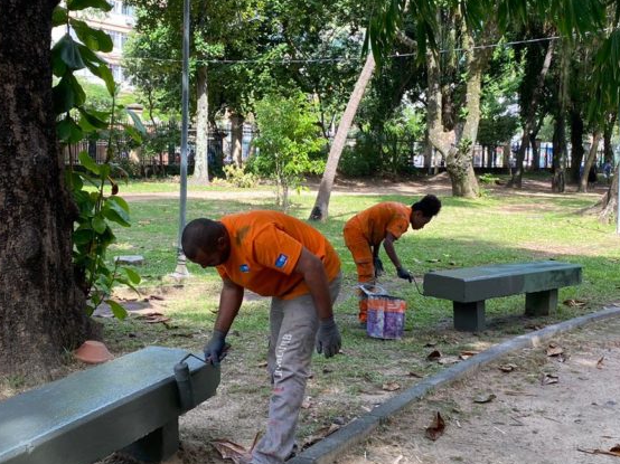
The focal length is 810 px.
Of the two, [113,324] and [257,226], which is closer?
[257,226]

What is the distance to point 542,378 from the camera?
6.30 metres

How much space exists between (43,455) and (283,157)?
16.2 m

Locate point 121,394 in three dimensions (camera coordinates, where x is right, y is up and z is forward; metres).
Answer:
(-0.85, -0.74, 3.60)

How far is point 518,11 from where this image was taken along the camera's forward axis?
401 centimetres

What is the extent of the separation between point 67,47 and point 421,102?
129 ft

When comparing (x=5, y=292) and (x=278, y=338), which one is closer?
(x=278, y=338)

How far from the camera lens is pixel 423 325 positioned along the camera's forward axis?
7912 millimetres

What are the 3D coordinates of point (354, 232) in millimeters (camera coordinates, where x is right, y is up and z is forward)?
(422, -2, 7796)

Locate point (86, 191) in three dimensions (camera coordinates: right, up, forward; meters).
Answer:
(-1.82, 0.33, 6.50)

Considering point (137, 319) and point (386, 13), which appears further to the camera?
point (137, 319)

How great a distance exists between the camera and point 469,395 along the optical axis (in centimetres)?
574

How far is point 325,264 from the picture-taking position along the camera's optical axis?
4040 mm

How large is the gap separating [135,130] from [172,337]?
179 cm

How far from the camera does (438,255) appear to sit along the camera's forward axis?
12995mm

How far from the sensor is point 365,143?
42378 millimetres

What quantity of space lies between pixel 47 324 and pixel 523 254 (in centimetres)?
972

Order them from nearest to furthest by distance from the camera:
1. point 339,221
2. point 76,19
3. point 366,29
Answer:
point 366,29
point 76,19
point 339,221

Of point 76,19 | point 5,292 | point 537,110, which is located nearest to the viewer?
point 5,292

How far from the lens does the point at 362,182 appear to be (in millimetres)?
40984

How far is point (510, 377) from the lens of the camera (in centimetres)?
629

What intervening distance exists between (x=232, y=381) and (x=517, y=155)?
38.8 m

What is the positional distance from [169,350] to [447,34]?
2465 cm
